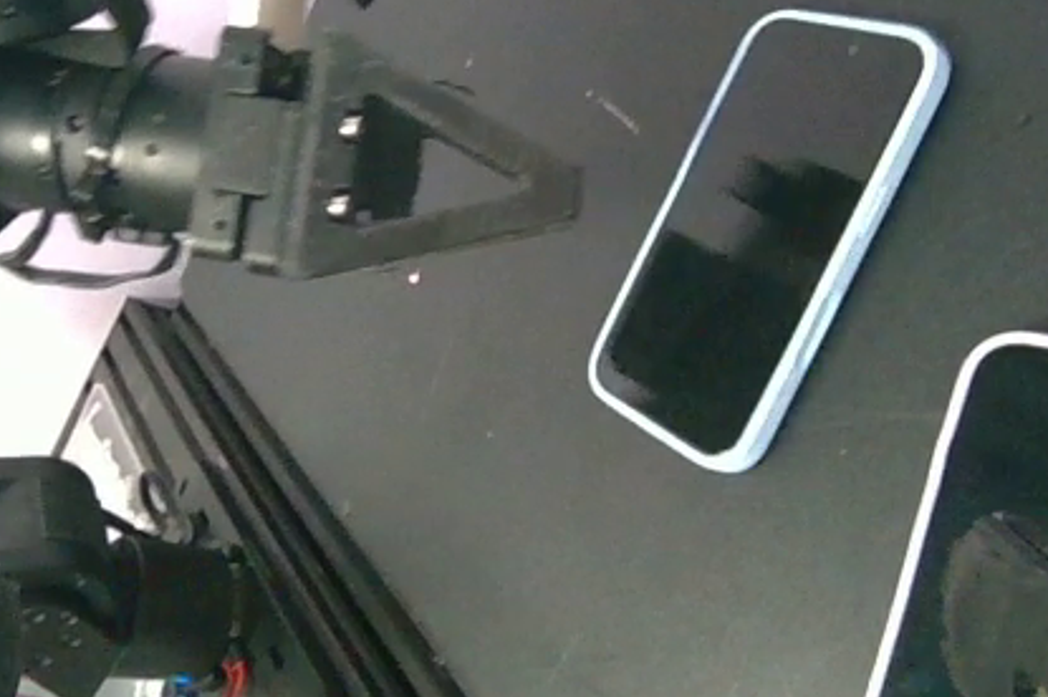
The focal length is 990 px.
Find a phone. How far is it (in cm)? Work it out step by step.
Location: (827, 99)
Edges: (658, 437), (865, 22)
Size in pixels = √((865 − 658)² + (437 − 22)²) = 464 px
True size ≈ 15.4 cm
Distance from the camera = focal length × true size ÷ size in pixels = 990 × 15.4 ÷ 464 = 32.9 cm
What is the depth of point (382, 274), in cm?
50.3
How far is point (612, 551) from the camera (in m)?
0.340
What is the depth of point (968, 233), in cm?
28.2
